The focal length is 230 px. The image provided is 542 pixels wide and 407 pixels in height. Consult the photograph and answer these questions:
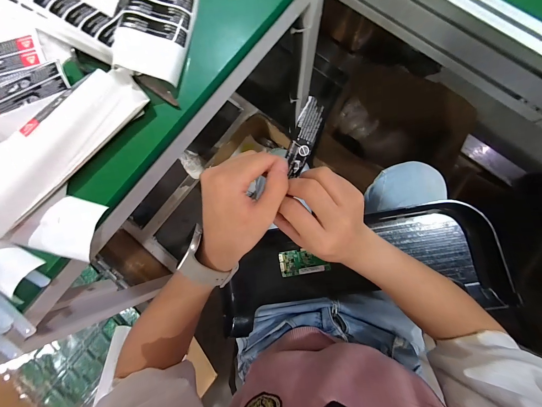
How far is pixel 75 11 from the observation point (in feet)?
1.039

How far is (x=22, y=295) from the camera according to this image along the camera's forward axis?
11.46 inches

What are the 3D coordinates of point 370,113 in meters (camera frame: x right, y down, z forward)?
(0.420, -0.380, 0.982)

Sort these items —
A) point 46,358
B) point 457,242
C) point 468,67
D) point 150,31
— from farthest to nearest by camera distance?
point 46,358, point 457,242, point 468,67, point 150,31

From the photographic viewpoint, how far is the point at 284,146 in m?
1.086

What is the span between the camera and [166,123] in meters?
0.321

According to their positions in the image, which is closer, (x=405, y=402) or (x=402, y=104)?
(x=405, y=402)

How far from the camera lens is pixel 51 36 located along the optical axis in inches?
13.60

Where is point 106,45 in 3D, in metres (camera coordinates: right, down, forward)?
(-0.217, -0.209, 0.308)

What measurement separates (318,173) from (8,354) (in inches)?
17.28

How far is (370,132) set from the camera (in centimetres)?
101.7

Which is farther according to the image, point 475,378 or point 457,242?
point 457,242

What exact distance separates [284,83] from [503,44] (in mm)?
966

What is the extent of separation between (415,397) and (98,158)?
0.465 meters

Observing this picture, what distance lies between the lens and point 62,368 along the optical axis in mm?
762

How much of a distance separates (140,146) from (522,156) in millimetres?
1601

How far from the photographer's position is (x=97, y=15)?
0.317 metres

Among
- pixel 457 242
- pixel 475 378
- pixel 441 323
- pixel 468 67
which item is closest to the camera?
pixel 475 378

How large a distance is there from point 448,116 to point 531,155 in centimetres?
69.2

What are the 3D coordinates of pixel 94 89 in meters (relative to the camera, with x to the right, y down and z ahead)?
(-0.231, -0.149, 0.306)

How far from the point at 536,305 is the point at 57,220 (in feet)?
4.964

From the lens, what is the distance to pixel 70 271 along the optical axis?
350 mm

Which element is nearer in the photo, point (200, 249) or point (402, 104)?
point (200, 249)
